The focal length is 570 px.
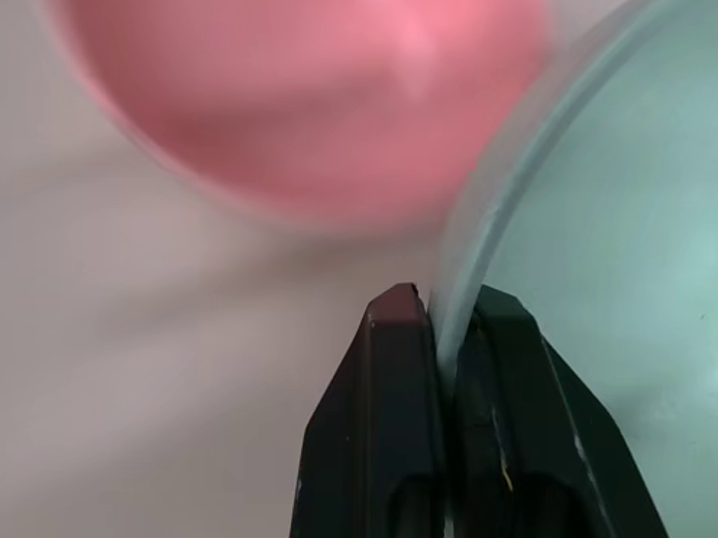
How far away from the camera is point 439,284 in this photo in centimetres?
7.9

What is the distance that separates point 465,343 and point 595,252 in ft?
0.181

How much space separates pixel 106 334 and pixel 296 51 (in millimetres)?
103

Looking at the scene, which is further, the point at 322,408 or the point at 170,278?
the point at 170,278

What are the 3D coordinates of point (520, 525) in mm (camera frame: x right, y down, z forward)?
(18, 28, 63)

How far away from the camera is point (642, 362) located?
128 millimetres

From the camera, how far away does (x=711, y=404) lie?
0.133 metres

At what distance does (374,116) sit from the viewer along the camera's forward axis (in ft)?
0.616

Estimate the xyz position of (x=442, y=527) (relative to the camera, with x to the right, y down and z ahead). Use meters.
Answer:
(0.009, 0.029, 0.064)

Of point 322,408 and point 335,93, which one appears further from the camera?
point 335,93

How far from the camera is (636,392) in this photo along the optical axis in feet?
0.424

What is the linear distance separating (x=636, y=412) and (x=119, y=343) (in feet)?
0.427

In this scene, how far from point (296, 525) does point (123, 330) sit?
11.1 centimetres

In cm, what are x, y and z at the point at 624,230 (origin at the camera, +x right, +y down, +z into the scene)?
(5.5, -0.8, 11.6)

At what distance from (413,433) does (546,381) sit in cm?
1.7

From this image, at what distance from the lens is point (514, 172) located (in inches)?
2.61

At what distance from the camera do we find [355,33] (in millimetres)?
190

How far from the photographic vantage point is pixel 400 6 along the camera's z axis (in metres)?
0.194

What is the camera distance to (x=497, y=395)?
0.219 ft

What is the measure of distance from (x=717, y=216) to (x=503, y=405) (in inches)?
3.46
